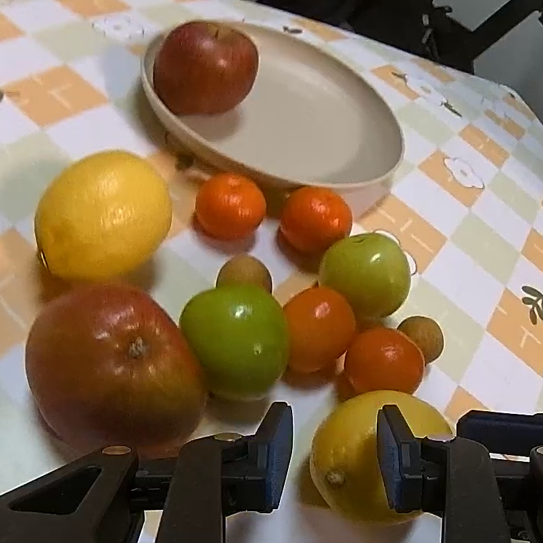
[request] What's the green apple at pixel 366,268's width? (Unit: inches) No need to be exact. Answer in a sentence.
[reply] The breadth of the green apple at pixel 366,268 is about 2 in.
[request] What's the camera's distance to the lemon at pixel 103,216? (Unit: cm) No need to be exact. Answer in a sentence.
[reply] From the lens, the lemon at pixel 103,216 is about 18 cm away.
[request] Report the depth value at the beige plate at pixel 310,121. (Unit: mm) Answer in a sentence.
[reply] The beige plate at pixel 310,121 has a depth from the camera of 360 mm.
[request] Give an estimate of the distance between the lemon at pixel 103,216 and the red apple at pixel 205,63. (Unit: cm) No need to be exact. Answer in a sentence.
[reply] The Euclidean distance from the lemon at pixel 103,216 to the red apple at pixel 205,63 measures 13 cm.
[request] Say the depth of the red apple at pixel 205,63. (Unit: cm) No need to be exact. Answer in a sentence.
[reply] The red apple at pixel 205,63 appears at a camera distance of 27 cm.
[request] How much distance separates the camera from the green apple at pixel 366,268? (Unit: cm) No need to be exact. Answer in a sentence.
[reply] The green apple at pixel 366,268 lies at roughly 24 cm from the camera.
